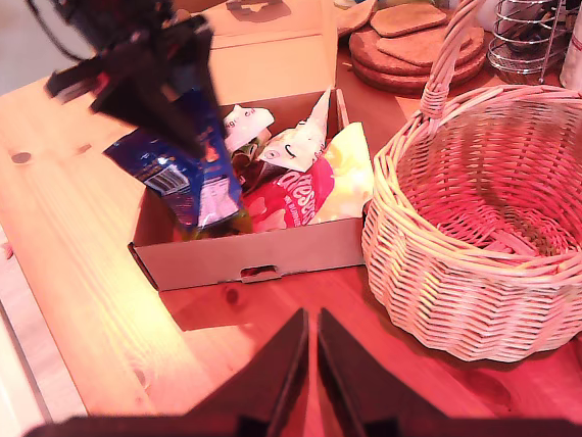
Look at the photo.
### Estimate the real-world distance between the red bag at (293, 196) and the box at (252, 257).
I get 2.8 inches.

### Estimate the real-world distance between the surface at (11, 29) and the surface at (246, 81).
I get 62.5 inches.

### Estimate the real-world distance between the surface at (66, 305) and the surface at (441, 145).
I get 14.4 inches.

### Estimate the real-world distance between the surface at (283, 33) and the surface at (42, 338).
I get 19.8 inches.

